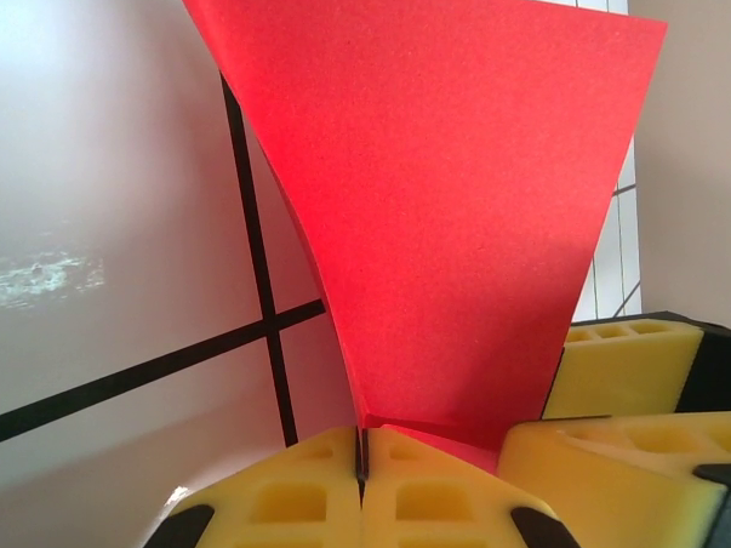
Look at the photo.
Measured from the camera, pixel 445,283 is 10 centimetres away.
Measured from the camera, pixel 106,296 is 8 centimetres away.
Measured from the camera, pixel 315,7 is 8 centimetres away.
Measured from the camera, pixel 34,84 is 7 centimetres away.
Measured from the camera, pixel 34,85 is 7 centimetres away.
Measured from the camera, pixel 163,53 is 9 centimetres away.
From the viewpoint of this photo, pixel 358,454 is 8 centimetres away.
